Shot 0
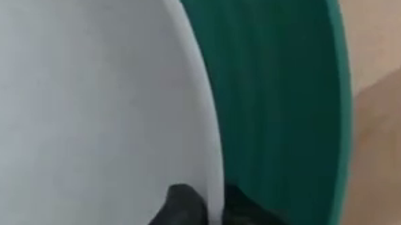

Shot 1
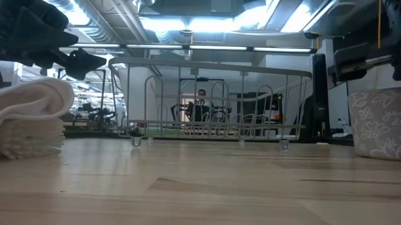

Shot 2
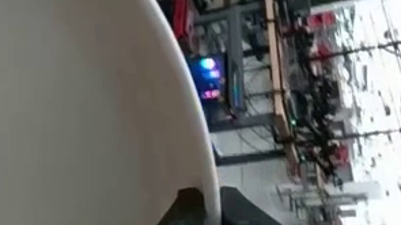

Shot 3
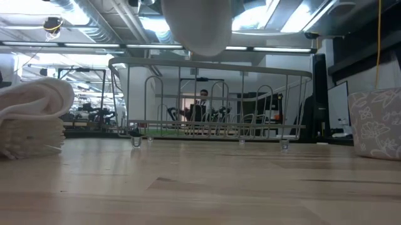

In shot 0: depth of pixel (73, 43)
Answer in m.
0.133
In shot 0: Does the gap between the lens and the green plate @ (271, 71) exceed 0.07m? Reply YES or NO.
YES
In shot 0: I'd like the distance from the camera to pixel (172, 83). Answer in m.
0.122
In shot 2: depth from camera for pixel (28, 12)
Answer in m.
0.119
